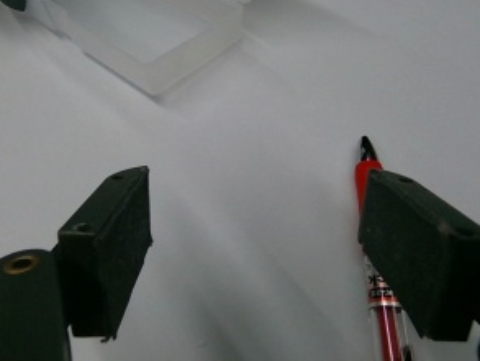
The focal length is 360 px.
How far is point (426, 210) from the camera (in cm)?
7.1
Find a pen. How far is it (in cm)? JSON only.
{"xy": [390, 345], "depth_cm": 10.9}
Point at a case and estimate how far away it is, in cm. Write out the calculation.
Position in the image: (153, 18)
Opposite edges: (53, 31), (241, 31)
Span in the image = 241 − 53 = 188 px
Actual span ≈ 12.2 cm
Distance = focal length × actual span / span in the image = 360 × 12.2 / 188 = 23.4 cm
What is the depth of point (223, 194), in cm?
15.1
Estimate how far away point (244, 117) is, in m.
0.176
